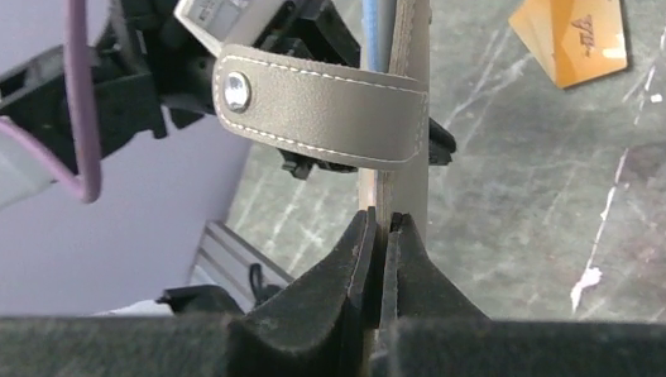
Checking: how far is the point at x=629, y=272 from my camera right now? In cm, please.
approximately 33.0 cm
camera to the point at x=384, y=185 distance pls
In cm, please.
approximately 13.2 cm
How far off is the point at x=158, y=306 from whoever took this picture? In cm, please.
approximately 49.0 cm
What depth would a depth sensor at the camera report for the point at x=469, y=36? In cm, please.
approximately 47.9 cm
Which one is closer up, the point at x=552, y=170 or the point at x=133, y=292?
the point at x=552, y=170
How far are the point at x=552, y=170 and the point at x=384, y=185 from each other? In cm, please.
approximately 29.6 cm
